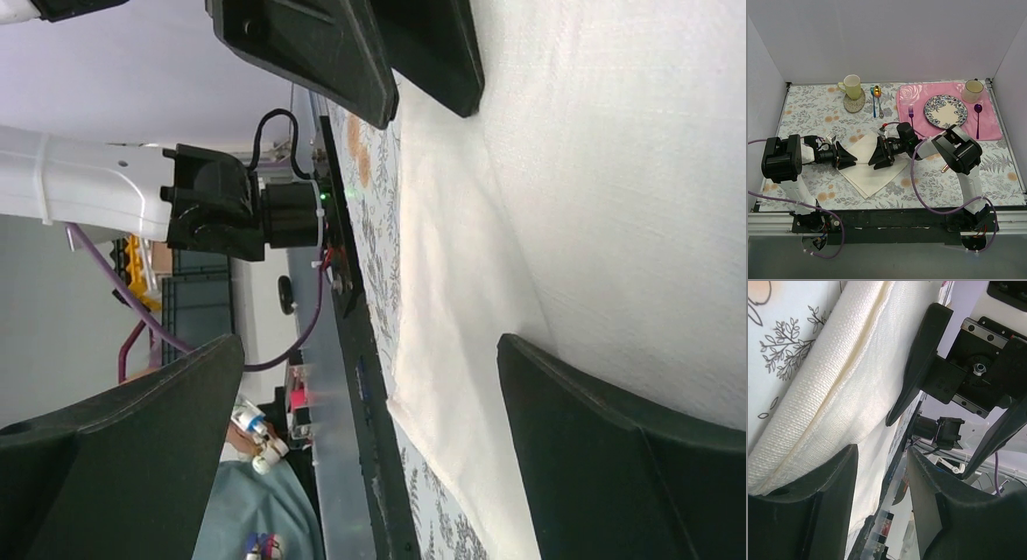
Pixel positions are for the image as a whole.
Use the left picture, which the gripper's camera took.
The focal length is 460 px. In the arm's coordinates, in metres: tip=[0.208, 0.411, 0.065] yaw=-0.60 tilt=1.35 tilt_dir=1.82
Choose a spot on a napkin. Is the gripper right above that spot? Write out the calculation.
Napkin: pixel (582, 177)
Going straight down, the gripper lands at: (501, 332)
Gap right in the picture ≈ 0.038 m
Gap up in the picture ≈ 0.052 m
Picture right, in the arm's axes = (cos(yaw), sin(yaw)) = (cos(-0.60), sin(-0.60)) = (0.825, -0.565)
Picture up, in the arm's axes = (-sin(yaw), cos(yaw)) = (0.565, 0.825)
Move = gap right × picture right + gap up × picture up = 0.038 × (0.825, -0.565) + 0.052 × (0.565, 0.825) = (0.061, 0.021) m
Target = tip + move = (0.208, 0.411) + (0.061, 0.021) = (0.269, 0.432) m
Distance to move = √(0.061² + 0.021²) = 0.065 m
Lined up (within 0.02 m)? 0.065 ≥ 0.02, so no
